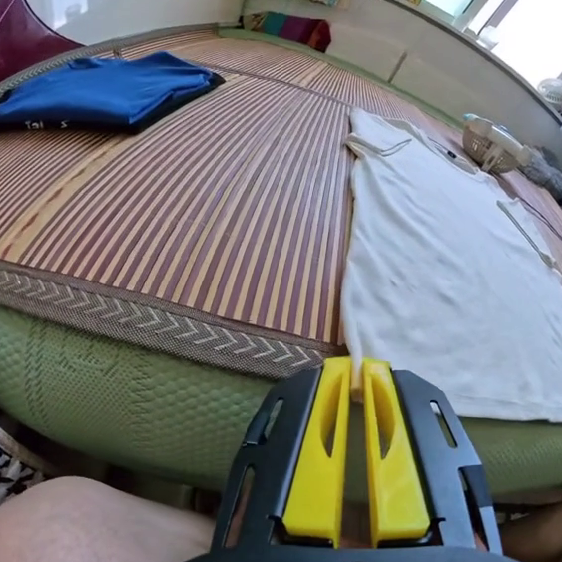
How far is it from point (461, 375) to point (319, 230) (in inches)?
9.63

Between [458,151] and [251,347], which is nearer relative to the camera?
[251,347]

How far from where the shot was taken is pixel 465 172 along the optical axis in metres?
0.72

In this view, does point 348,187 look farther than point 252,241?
Yes

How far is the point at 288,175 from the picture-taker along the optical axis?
0.41 meters

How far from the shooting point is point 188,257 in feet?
0.90

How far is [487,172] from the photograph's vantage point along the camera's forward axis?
102.1 cm

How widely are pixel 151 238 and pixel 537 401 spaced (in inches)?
21.34

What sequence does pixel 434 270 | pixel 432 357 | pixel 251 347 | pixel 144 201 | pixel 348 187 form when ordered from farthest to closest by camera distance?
1. pixel 348 187
2. pixel 434 270
3. pixel 144 201
4. pixel 432 357
5. pixel 251 347

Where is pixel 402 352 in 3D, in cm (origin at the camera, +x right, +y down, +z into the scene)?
(12.4, 7.0, 26.3)

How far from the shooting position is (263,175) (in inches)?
15.64

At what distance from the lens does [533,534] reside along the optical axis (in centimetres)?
28.2

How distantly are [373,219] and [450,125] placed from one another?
1.67m

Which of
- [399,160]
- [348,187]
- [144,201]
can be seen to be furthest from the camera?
[399,160]

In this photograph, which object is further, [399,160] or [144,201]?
[399,160]

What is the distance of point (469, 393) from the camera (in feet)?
0.83

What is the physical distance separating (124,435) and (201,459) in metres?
0.07

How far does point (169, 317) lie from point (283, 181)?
0.836 feet

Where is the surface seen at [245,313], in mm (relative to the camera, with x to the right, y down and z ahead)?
(-32, 28, 255)

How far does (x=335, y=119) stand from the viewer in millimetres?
657

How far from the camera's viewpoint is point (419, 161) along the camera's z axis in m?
0.60

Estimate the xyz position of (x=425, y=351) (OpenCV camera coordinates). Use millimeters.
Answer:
(157, 72, 272)

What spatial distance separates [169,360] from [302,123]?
0.55 meters
